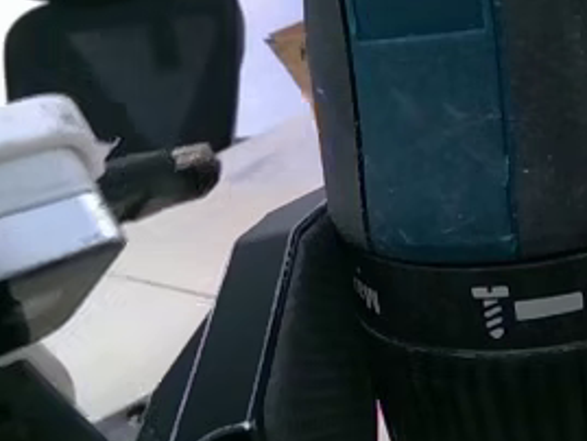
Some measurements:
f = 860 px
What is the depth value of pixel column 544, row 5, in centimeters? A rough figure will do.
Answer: Depth: 6 cm.
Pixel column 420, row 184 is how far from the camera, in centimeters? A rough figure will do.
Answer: It's roughly 7 cm from the lens.
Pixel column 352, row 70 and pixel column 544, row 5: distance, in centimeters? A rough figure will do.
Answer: Roughly 2 cm.
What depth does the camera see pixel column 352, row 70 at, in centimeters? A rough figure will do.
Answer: Roughly 7 cm.
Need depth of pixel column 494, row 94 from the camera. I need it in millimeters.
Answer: 67 mm from the camera.
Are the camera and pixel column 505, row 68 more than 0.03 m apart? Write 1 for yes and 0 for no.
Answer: 1
